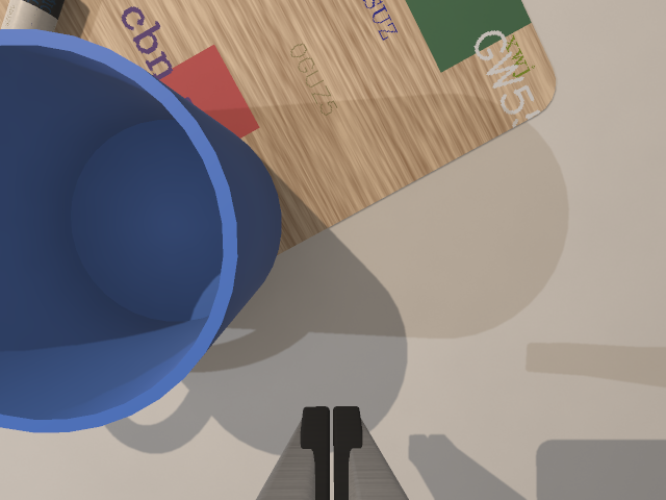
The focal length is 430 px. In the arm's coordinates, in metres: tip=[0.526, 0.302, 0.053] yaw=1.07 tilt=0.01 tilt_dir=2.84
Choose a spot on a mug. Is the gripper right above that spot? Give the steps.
Mug: at (114, 233)
Going straight down, the gripper lands at: (331, 345)
Offset right in the image: about -0.083 m
Offset up in the image: about 0.047 m
Image right, in the arm's axes = (cos(yaw), sin(yaw)) = (cos(1.07), sin(1.07)) = (0.480, 0.877)
Image up, in the arm's axes = (-sin(yaw), cos(yaw)) = (-0.877, 0.480)
Move = offset right * image right + offset up * image up = -0.083 * (0.480, 0.877) + 0.047 * (-0.877, 0.480) = (-0.081, -0.050) m
Goal = tip + move = (0.526, 0.302) + (-0.081, -0.050) = (0.445, 0.252) m
Length of the move = sqrt((-0.081)^2 + (-0.050)^2) = 0.095 m
Lined up (within 0.02 m)? 0.095 >= 0.02, so no
